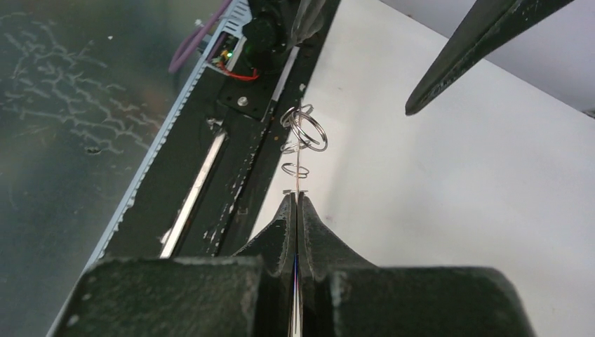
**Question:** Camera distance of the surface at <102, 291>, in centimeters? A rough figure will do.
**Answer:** 3 centimeters.

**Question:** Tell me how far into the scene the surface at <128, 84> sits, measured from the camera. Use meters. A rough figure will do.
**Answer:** 0.40 meters.

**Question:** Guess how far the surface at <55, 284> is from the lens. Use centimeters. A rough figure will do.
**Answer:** 32 centimeters.

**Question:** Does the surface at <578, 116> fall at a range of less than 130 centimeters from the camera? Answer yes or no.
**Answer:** Yes.

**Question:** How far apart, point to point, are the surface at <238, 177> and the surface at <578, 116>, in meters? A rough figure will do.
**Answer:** 0.76 meters.

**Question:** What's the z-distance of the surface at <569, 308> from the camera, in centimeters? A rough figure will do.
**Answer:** 52 centimeters.

